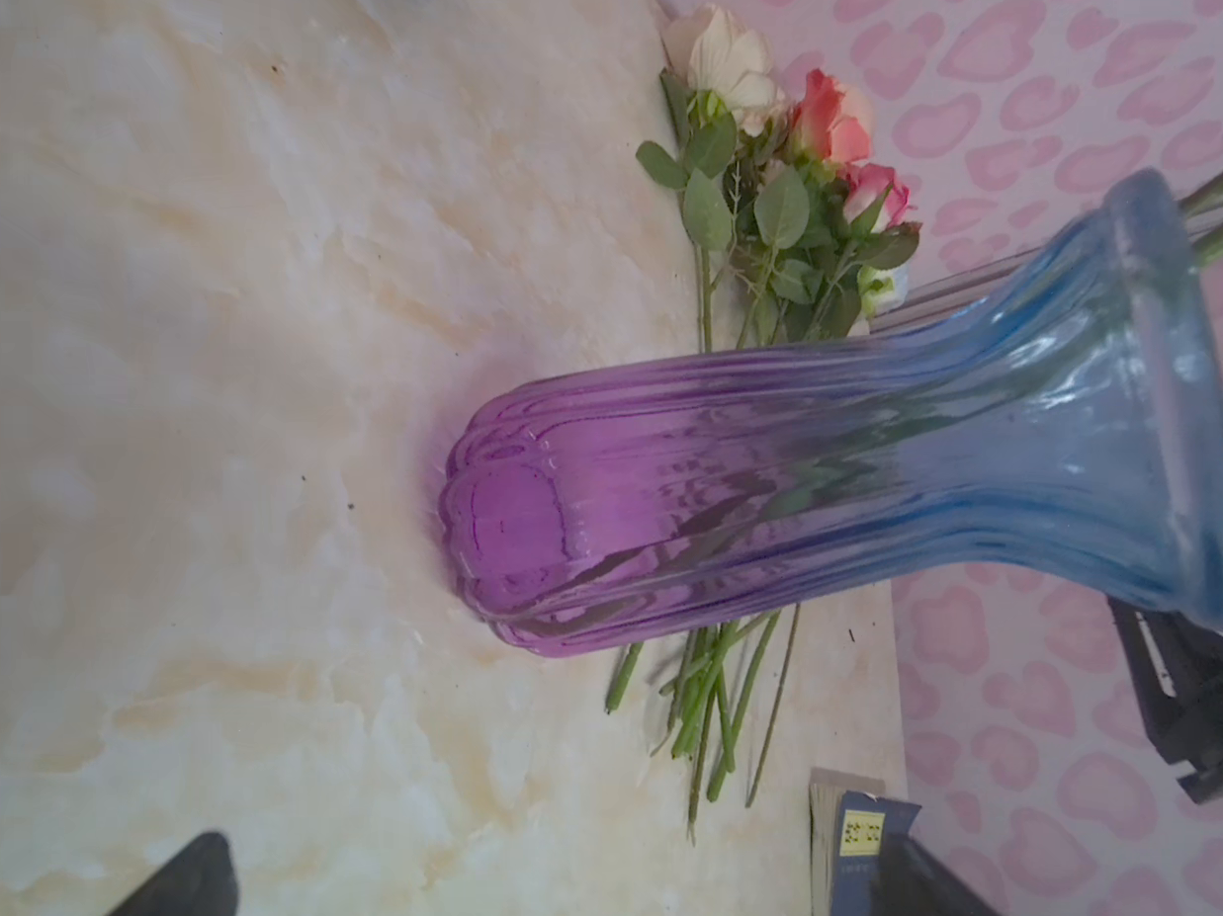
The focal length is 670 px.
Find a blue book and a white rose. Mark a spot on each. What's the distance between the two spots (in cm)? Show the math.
Blue book: pixel (850, 807), depth ≈ 49.6 cm
White rose: pixel (719, 50), depth ≈ 46.5 cm
Offset in the image plane ≈ 52.1 cm
Depth offset = 49.6 - 46.5 = 3.1 cm
Distance = √(offset in the image plane² + depth offset²) = √(52.1² + 3.1²) = 52.2 cm
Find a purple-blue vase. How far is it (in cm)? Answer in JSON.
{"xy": [659, 499], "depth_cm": 20.8}
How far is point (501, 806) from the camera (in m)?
0.267
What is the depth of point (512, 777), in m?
0.274
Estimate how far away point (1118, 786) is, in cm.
62.3
